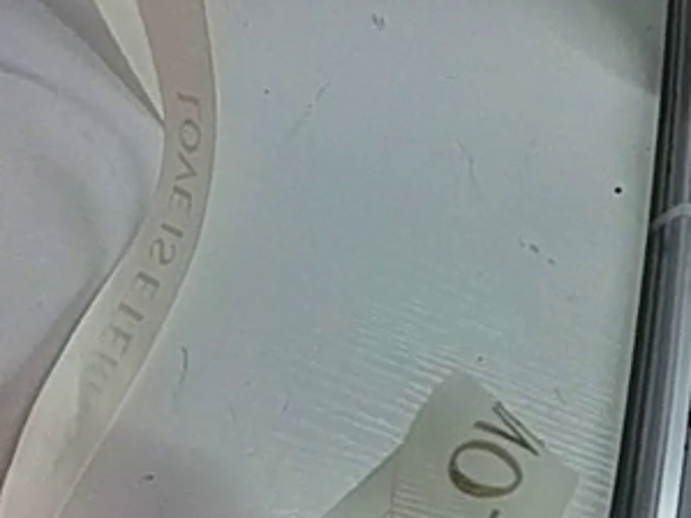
Of the point at 31,431 and the point at 262,151, the one in front from the camera's view is the point at 31,431.
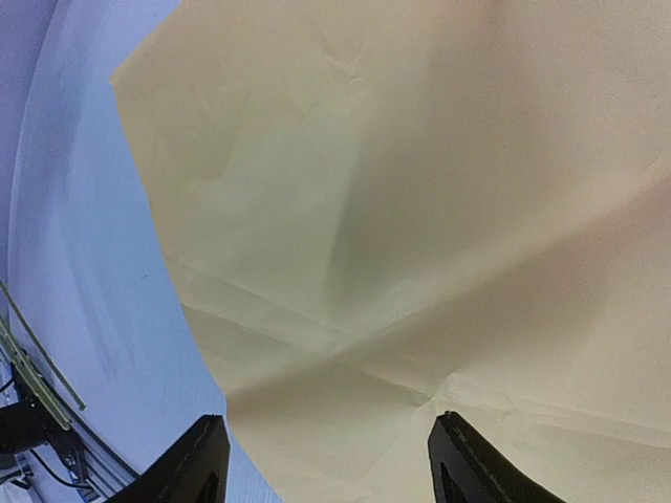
Of the point at 104,326 and the point at 414,307, the one in front from the camera's view is the point at 414,307.
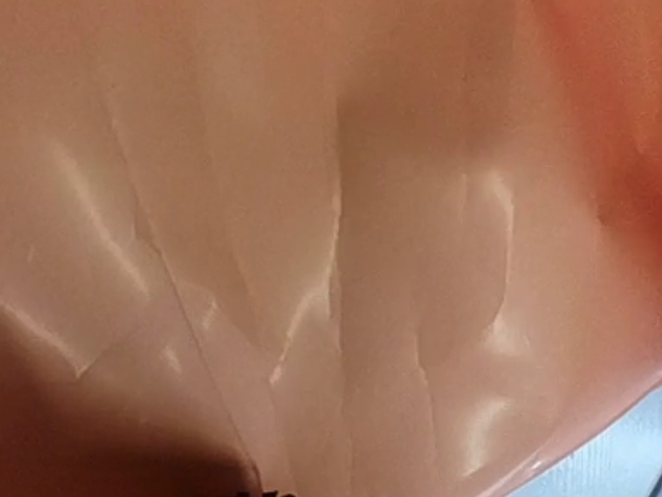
Of the point at 514,174 and the point at 373,286, the one in front from the camera's view is the point at 373,286.
